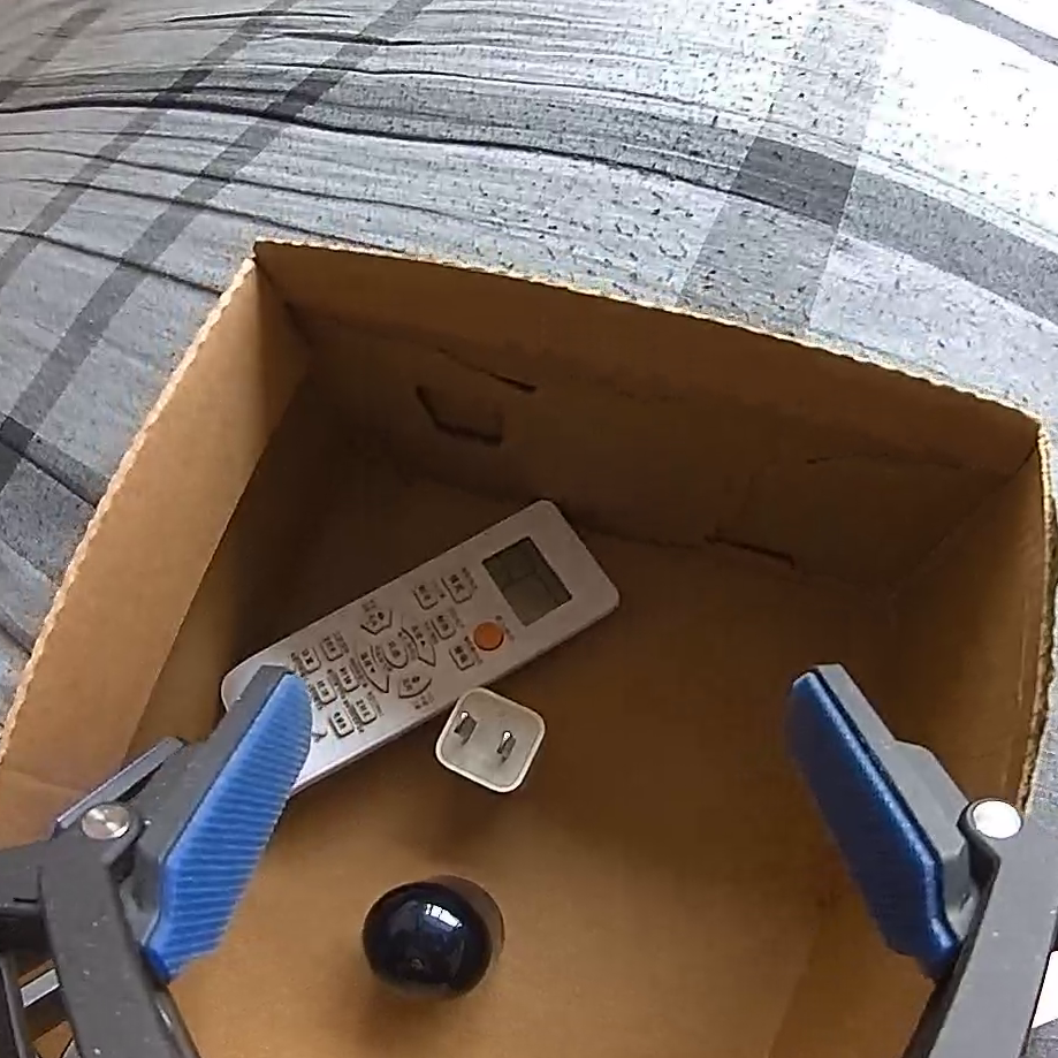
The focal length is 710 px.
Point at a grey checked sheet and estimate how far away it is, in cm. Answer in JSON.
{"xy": [827, 112], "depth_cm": 34.4}
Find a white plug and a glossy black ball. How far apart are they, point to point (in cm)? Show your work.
White plug: at (494, 736), depth: about 19.8 cm
Glossy black ball: at (436, 933), depth: about 16.3 cm
Gap in the image plane: about 5.0 cm
Depth gap = 19.8 - 16.3 = 3.5 cm
Straight-line distance = sqrt(gap in the image plane^2 + depth gap^2) = sqrt(5.0^2 + 3.5^2) = 6.1 cm
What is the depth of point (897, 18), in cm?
39.1
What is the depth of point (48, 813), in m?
0.130
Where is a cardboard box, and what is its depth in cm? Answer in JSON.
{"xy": [692, 1005], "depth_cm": 17.9}
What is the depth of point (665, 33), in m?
0.383
